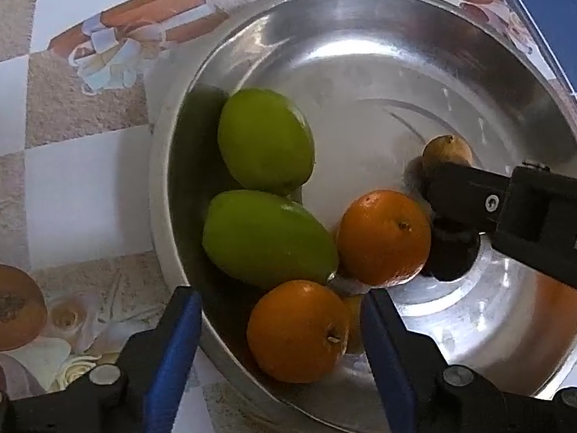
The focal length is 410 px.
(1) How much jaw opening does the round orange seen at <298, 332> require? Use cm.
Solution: 3.5 cm.
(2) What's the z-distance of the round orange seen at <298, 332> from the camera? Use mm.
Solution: 130 mm.
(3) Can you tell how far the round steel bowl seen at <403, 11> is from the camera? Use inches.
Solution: 8.5 in.
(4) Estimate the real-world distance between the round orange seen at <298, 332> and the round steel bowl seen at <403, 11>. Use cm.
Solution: 18.5 cm.
